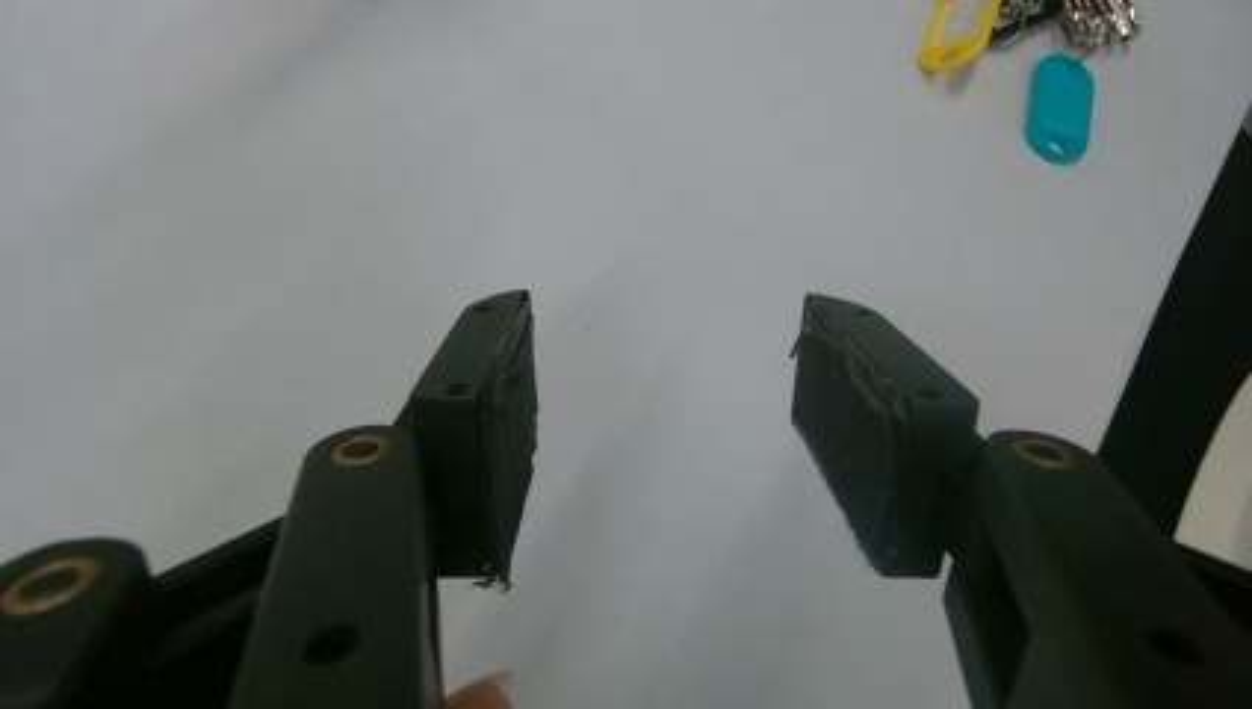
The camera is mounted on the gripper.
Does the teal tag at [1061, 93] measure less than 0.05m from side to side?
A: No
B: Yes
B: Yes
